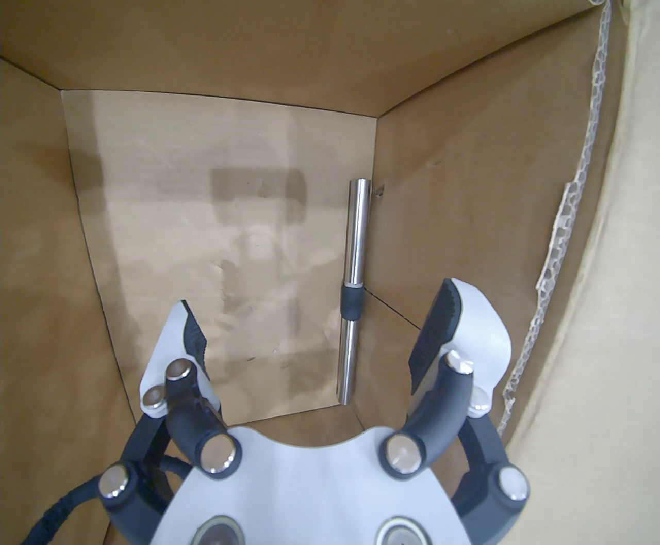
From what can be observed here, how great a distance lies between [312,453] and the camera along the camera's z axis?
0.06 meters

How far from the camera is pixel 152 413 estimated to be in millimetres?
77

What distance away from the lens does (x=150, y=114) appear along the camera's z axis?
201mm

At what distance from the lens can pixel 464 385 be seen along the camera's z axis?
0.226ft

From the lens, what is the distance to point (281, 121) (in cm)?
23.1

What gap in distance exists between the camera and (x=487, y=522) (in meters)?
0.06

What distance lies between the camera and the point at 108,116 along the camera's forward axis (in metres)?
0.19
